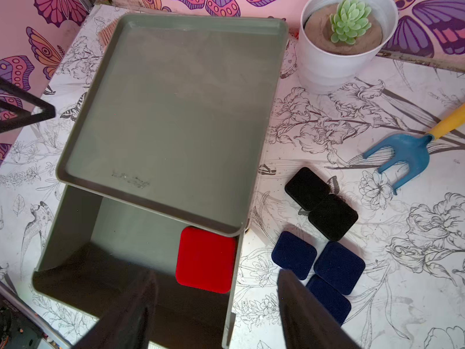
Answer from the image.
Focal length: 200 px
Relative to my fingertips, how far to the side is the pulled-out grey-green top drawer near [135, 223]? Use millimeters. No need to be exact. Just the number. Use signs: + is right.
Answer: -102
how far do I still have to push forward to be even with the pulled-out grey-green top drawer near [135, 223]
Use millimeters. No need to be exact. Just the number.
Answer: 128
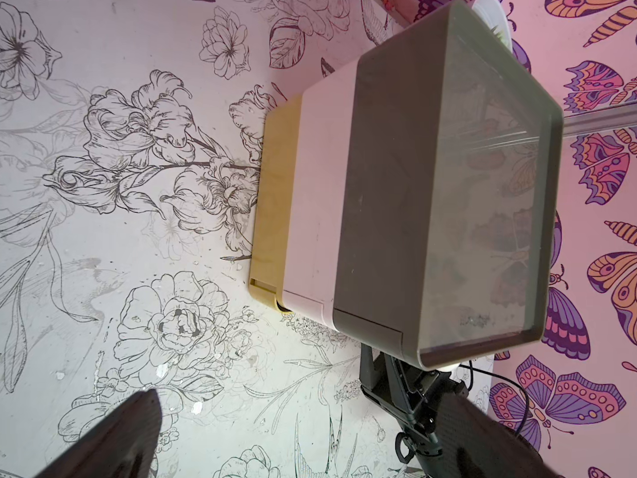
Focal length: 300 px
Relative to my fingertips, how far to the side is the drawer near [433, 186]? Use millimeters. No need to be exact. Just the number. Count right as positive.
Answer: 75
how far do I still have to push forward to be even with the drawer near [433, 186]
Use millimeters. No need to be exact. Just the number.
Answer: 102
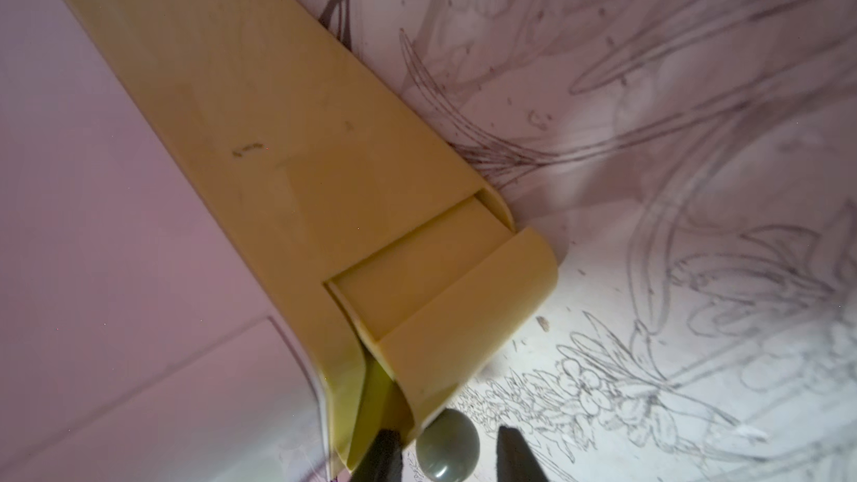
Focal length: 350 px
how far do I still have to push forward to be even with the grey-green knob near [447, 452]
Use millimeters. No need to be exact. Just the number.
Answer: 30
